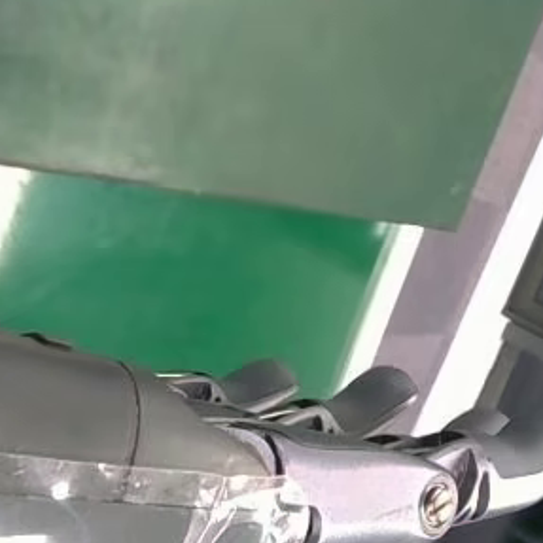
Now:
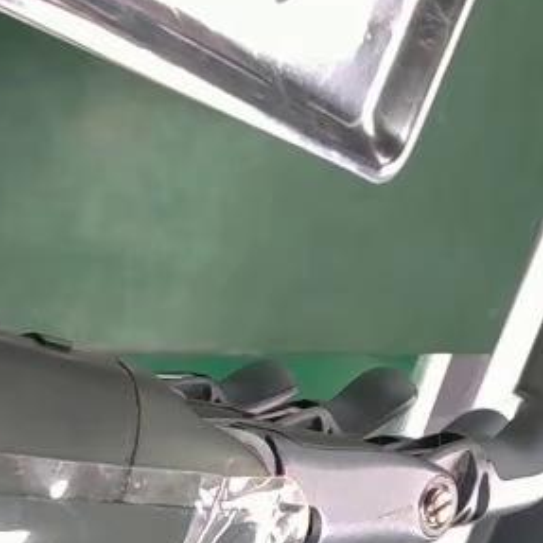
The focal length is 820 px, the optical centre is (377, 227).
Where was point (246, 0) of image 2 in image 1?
out of view
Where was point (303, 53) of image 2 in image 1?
out of view
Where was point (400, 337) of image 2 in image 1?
[356, 203]
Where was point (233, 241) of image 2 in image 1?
[170, 69]
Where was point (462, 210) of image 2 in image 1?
[423, 77]
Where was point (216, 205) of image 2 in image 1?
[149, 27]
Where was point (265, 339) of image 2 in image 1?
[209, 181]
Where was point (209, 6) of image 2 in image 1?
out of view
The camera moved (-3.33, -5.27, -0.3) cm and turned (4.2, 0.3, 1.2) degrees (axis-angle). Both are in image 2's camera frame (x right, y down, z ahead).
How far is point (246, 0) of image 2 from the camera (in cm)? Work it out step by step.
In image 1: out of view, so can't triangulate
Estimated depth ≈ 25.4 cm
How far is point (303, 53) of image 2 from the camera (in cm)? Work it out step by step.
In image 1: out of view, so can't triangulate
Estimated depth ≈ 27.9 cm
